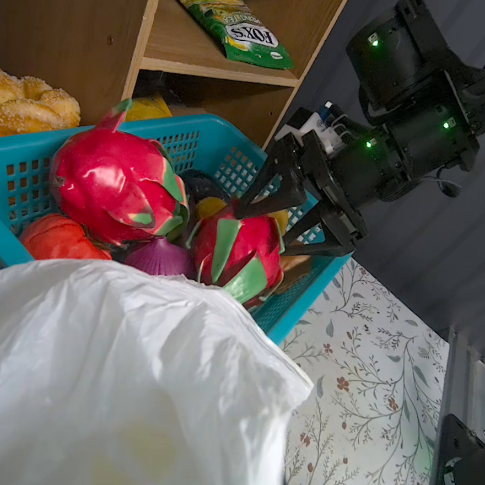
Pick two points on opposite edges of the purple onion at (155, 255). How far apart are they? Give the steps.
Real size ≈ 5.8 cm
Edge pixels: (126, 254), (190, 257)
Apparent size = sqrt((190 - 126)^2 + (257 - 254)^2) = 64 px
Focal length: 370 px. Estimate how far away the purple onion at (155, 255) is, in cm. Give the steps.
Depth = focal length * real size / apparent size = 370 * 5.8 / 64 = 33.5 cm
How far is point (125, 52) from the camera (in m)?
0.352
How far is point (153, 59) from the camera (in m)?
0.369
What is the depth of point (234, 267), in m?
0.340
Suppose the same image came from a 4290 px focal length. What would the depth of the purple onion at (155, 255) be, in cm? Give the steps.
Depth = focal length * real size / apparent size = 4290 * 5.8 / 64 = 388.8 cm
